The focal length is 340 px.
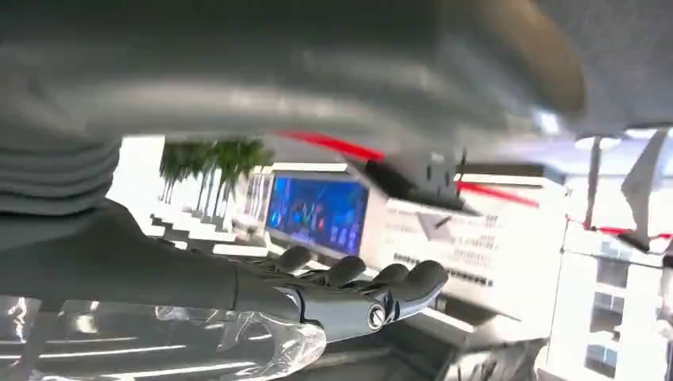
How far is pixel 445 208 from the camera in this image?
1112 millimetres

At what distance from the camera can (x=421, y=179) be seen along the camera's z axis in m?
1.083

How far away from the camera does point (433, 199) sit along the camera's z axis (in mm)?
1115
